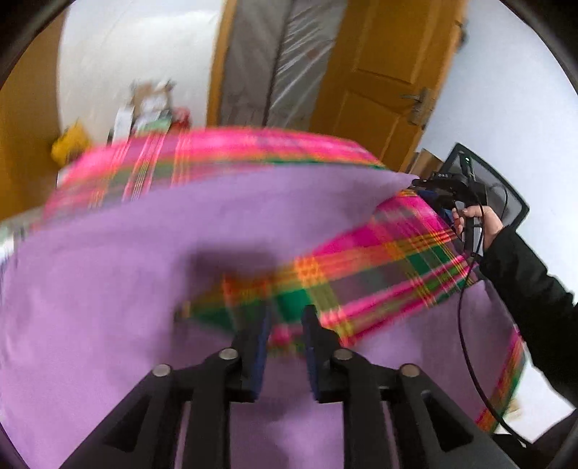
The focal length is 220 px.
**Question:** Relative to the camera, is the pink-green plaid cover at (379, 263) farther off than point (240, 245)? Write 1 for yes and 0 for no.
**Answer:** 1

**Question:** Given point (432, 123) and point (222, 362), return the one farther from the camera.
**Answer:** Point (432, 123)

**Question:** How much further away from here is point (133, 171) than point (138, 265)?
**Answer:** 11.2 centimeters

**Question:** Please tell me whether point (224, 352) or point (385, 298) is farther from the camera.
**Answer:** Point (385, 298)

